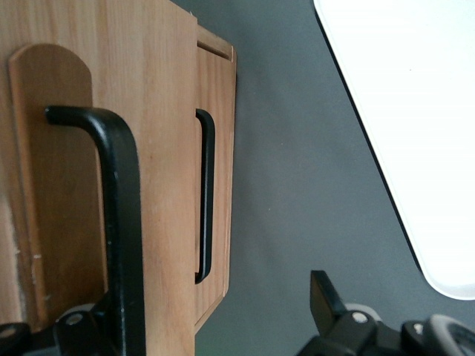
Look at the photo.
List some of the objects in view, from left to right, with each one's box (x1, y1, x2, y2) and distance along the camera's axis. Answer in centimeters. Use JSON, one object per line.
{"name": "wooden cabinet", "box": [0, 0, 236, 355], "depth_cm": 17.5}
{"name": "white tray", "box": [314, 0, 475, 300], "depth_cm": 29.0}

